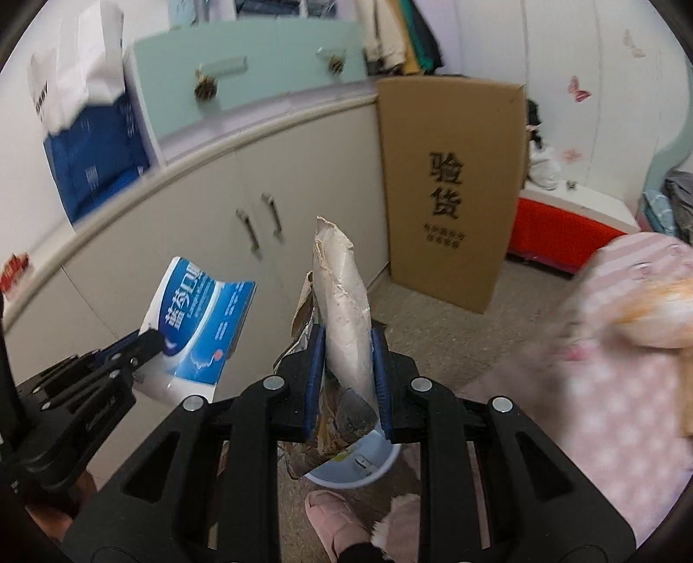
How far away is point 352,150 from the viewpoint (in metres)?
0.722

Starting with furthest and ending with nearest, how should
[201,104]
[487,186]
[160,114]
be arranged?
[487,186], [201,104], [160,114]

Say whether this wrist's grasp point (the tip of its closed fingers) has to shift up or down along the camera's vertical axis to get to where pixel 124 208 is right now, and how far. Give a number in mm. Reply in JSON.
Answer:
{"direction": "up", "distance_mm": 127}

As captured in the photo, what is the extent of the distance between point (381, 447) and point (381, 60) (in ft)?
4.013

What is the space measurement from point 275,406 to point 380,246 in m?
0.994

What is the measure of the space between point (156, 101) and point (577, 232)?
4.748ft

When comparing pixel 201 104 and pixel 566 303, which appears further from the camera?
pixel 201 104

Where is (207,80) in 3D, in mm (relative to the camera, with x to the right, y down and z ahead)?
(-286, -378, 388)

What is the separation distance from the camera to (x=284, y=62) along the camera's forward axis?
523mm

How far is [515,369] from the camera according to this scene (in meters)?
0.180

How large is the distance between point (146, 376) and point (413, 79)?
2.685ft

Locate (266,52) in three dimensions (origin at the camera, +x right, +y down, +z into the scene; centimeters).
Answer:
(-19.8, -52.0, 47.2)

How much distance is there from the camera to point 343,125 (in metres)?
0.657

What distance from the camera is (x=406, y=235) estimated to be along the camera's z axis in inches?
38.18

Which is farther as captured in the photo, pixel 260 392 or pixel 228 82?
pixel 228 82

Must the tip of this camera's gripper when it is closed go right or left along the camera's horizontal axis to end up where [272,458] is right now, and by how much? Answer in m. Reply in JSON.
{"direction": "left", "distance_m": 0.020}

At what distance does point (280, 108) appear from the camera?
0.590 m

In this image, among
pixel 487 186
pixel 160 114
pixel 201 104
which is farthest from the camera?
pixel 487 186

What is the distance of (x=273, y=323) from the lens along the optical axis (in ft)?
2.210

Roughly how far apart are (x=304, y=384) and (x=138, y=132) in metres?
0.639

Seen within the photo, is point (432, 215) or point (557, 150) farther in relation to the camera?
point (557, 150)

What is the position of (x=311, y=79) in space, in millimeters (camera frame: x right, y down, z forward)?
(-102, -524, 614)

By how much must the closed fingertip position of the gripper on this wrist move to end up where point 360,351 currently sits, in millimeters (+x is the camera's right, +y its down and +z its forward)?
(4, -4, -31)

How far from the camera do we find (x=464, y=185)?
718 mm

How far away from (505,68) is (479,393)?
1.379m

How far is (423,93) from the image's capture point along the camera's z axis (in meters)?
0.605

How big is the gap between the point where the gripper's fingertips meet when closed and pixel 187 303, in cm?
13.9
